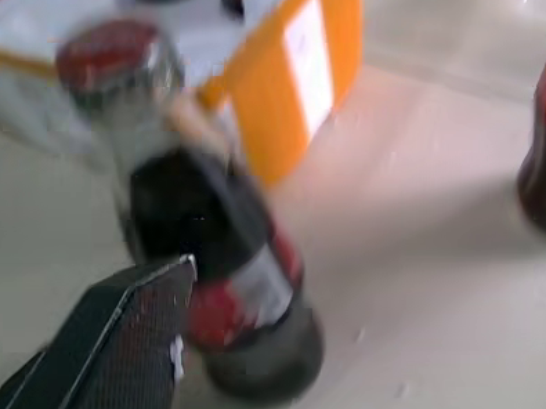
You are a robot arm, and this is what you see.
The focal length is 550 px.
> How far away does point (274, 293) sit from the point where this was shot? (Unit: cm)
19.2 cm.
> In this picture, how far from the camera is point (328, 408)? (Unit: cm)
23.6 cm.
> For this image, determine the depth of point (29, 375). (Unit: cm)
6.3 cm.
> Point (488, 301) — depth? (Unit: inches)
9.9 in.
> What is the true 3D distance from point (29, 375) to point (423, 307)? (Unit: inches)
8.7 in.
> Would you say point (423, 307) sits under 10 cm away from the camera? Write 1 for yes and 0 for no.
0
